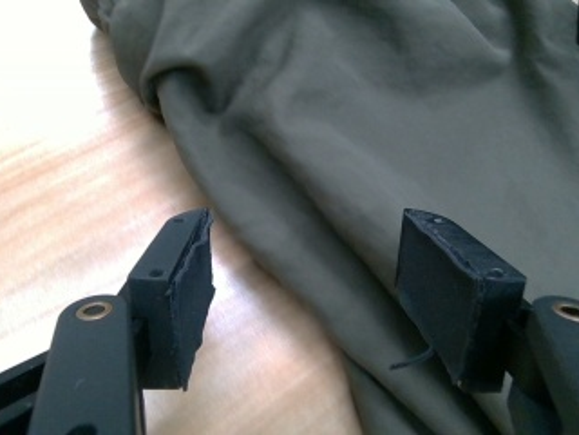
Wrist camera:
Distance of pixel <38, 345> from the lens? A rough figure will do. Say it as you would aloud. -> One hundred thirteen millimetres
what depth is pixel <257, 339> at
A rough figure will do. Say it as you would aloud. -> One hundred twenty-nine millimetres
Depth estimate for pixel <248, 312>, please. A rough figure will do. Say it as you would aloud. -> One hundred twenty-one millimetres
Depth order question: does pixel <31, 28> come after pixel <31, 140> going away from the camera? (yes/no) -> Yes
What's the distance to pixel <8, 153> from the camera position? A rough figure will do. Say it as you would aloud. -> One hundred forty millimetres
